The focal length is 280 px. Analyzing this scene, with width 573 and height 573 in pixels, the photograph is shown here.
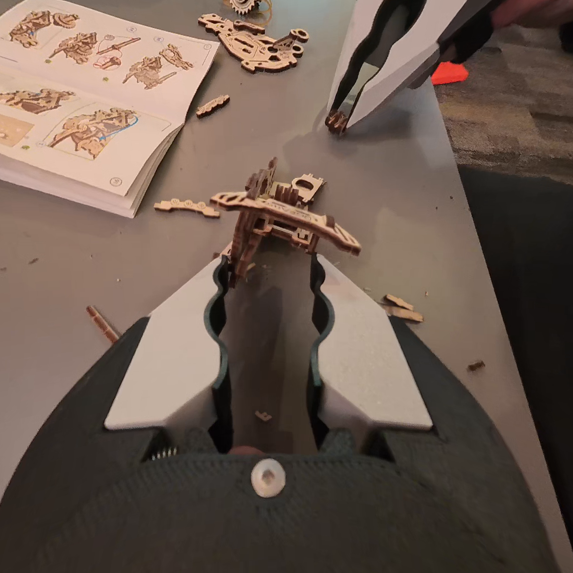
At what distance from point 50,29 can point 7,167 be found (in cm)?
14.2

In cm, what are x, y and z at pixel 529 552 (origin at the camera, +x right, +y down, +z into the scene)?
(3.8, 4.2, 4.6)

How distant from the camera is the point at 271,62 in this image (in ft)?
0.79

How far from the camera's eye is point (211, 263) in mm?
121

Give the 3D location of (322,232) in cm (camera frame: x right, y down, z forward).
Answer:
(1.4, -2.1, 10.9)

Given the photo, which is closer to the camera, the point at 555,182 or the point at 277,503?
the point at 277,503

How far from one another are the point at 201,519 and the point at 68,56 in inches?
11.96

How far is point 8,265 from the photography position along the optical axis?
147mm

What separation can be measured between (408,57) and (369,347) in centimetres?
19.0

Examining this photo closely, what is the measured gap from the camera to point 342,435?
59mm

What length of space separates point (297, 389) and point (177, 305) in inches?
3.53

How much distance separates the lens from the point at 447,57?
0.19m

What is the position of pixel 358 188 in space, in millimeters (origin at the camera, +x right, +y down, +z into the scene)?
(53, -74, 213)

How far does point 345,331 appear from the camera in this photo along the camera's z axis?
0.287 ft

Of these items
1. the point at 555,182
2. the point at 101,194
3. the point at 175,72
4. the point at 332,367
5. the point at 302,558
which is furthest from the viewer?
the point at 555,182

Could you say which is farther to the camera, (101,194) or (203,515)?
(101,194)

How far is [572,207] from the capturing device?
0.889ft

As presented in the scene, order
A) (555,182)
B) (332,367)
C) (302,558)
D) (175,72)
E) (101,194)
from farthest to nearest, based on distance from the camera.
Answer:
1. (555,182)
2. (175,72)
3. (101,194)
4. (332,367)
5. (302,558)

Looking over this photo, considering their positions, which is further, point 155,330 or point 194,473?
point 155,330

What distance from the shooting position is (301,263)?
0.597 feet

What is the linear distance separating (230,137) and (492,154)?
1.58m

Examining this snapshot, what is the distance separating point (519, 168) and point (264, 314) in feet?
5.53

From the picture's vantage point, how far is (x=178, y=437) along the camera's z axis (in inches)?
2.48
